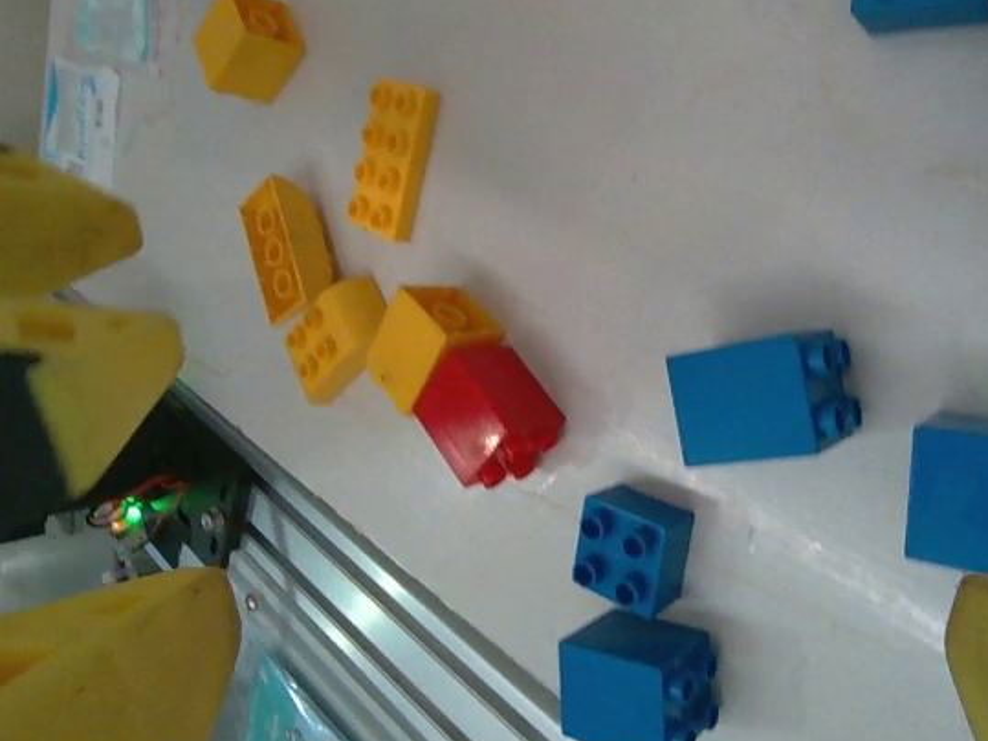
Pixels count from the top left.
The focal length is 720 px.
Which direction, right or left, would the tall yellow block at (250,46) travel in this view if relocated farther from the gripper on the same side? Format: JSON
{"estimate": "left"}
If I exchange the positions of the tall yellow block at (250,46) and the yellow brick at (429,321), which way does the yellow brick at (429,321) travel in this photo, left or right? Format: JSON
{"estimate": "left"}
